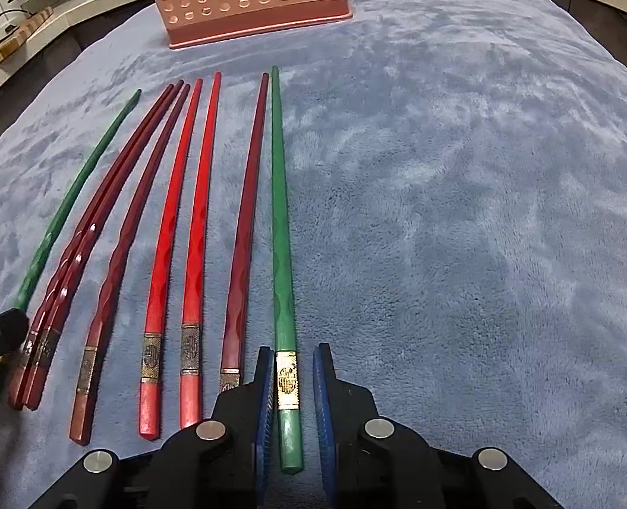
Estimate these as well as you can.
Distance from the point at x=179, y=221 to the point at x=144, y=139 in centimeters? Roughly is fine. 8 centimetres
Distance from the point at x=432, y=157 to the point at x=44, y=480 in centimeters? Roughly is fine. 22 centimetres
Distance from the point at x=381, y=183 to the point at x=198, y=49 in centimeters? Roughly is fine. 25 centimetres
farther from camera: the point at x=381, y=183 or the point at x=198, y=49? the point at x=198, y=49
